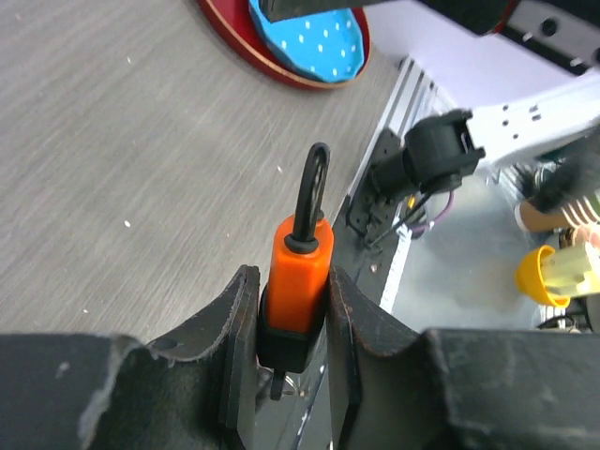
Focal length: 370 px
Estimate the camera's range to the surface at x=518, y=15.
12.3 centimetres.

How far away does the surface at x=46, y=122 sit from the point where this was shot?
31.1 centimetres.

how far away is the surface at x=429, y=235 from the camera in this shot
57.6 centimetres.

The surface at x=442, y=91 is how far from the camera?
72.3 centimetres.

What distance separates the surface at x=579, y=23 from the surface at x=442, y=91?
67.0 centimetres.

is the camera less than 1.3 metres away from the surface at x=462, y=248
Yes.

